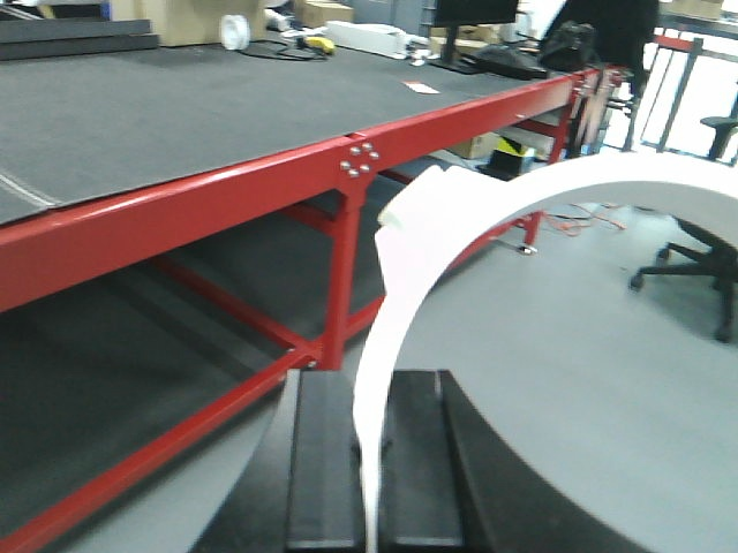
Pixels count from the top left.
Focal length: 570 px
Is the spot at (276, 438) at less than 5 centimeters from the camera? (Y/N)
N.

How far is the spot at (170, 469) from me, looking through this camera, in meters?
1.384 meters.

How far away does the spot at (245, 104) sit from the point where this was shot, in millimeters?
1079 millimeters.

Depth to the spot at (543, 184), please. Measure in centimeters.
12.8 centimeters.

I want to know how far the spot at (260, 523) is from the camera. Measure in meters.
0.075 meters.

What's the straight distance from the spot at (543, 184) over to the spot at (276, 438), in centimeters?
7.9 centimeters.

